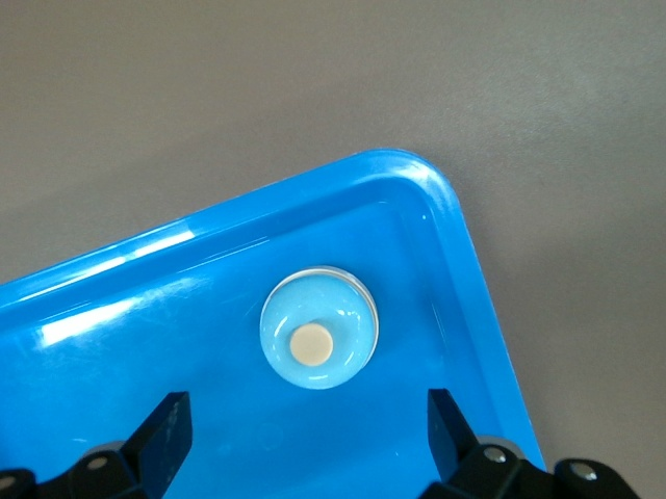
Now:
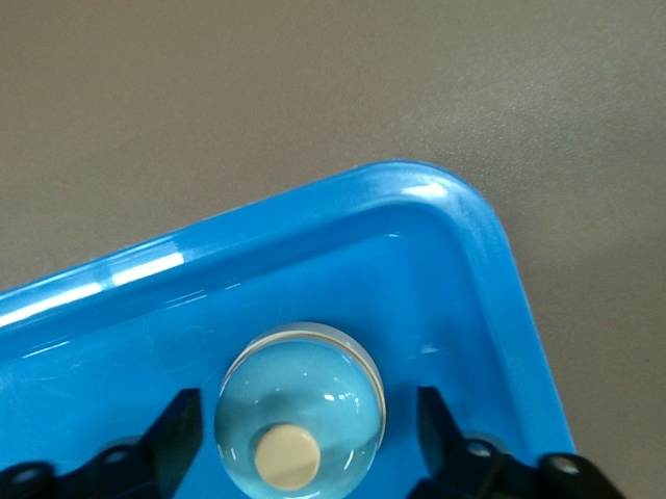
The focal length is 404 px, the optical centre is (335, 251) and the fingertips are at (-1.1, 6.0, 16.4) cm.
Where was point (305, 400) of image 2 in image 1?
[323, 311]
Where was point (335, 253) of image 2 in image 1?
[342, 217]
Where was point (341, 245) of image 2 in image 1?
[346, 211]
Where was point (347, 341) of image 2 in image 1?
[352, 278]
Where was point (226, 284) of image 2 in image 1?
[260, 240]
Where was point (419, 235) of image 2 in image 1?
[402, 203]
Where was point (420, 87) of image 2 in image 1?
[403, 94]
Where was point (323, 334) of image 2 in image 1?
[334, 271]
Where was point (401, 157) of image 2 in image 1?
[388, 146]
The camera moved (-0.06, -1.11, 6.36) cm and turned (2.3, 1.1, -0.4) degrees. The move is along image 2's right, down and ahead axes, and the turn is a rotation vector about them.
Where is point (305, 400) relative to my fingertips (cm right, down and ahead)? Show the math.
Match in image 1: (323, 311)
Lens distortion: small
Corrected for the turn = (323, 311) rotated by (-2.3, -1.1, 0.4) degrees = (315, 328)
Parallax in y = 328 - 400 = -72 px
Pixels from centre = 328 - 251 = 77 px
Depth = (focal length * move down - pixels from centre * move ahead) / parallax = (404 * (-1.11) - 77 * 6.36) / (-72) = (-448.44 - 489.72) / (-72) = -938.16 / (-72) = 13.0 cm
Right of the camera = (x - centre x) * depth / focal length = (305 - 335) * 13.0 / 404 = -1.0 cm
Down from the camera = (y - centre y) * depth / focal length = (400 - 251) * 13.0 / 404 = 4.8 cm
From the fingertips = (right, down, depth) - fingertips = (-1.0, 4.8, 13.0) - (-1.1, 6.0, 16.4) = (0.1, -1.2, -3.4) cm
Would the fingertips close on that exact spot? maybe
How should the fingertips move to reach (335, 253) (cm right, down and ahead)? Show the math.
Match in image 1: (342, 217)
Lens distortion: small
Corrected for the turn = (342, 217) rotated by (-2.3, -1.1, 0.4) degrees = (334, 233)
Parallax in y = 233 - 253 = -20 px
Pixels from centre = 233 - 251 = -18 px
Depth = (focal length * move down - pixels from centre * move ahead) / parallax = (404 * (-1.11) - (-18) * 6.36) / (-20) = (-448.44 - (-114.48)) / (-20) = -333.96 / (-20) = 16.7 cm
Right of the camera = (x - centre x) * depth / focal length = (335 - 335) * 16.7 / 404 = 0.0 cm
Down from the camera = (y - centre y) * depth / focal length = (253 - 251) * 16.7 / 404 = 0.1 cm
From the fingertips = (right, down, depth) - fingertips = (0.0, 0.1, 16.7) - (-1.1, 6.0, 16.4) = (1.1, -5.9, 0.3) cm
Would the fingertips close on that exact spot? no
